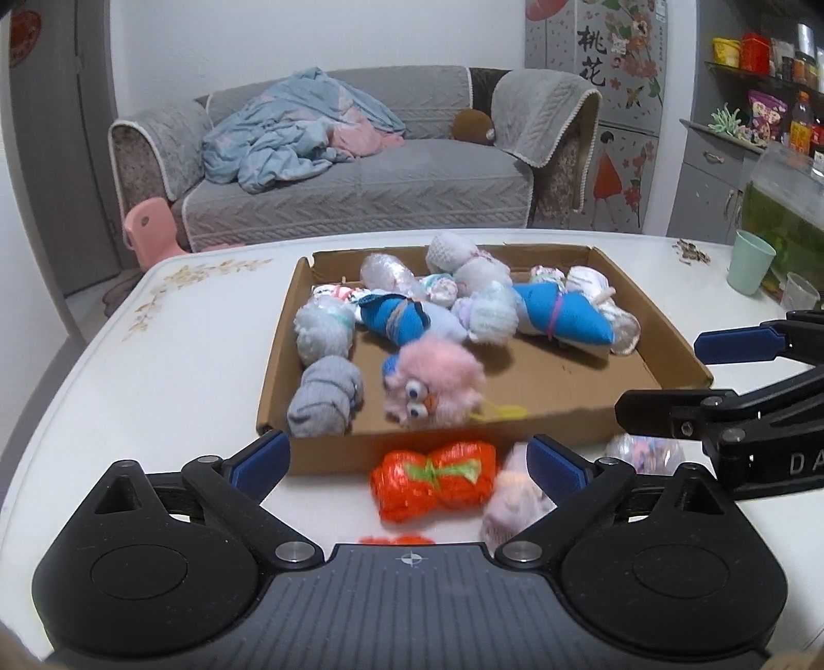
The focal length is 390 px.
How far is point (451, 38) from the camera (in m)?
1.328
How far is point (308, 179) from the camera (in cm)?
110.0
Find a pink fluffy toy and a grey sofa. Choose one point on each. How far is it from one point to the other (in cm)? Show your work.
Pink fluffy toy: at (438, 382), depth ≈ 23.9 cm
Grey sofa: at (361, 181), depth ≈ 110.6 cm
Offset across the image ≈ 56.8 cm
Depth offset = 110.6 - 23.9 = 86.7 cm
Distance = √(offset across the image² + depth offset²) = √(56.8² + 86.7²) = 103.6 cm
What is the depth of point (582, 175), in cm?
117.1
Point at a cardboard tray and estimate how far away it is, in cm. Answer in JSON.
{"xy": [281, 361], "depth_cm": 25.5}
